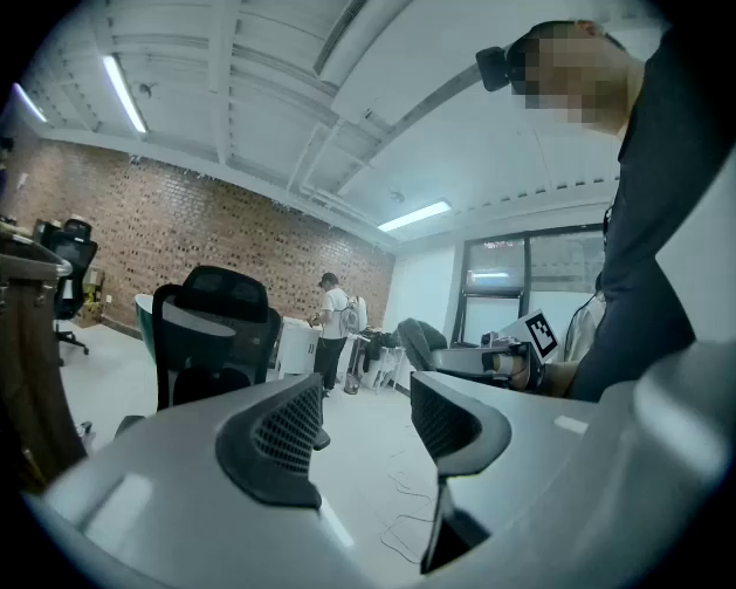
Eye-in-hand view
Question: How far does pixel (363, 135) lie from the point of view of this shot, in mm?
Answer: Pixel (363, 135) sits about 1474 mm away.

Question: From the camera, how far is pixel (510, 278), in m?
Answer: It's roughly 2.092 m from the lens.

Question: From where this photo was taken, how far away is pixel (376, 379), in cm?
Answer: Estimated at 263.6 cm.

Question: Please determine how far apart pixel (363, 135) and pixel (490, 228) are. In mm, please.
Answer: Around 2219 mm, point to point.

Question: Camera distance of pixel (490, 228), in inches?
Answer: Approximately 90.9 in.

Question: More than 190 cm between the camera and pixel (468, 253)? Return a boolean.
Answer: true

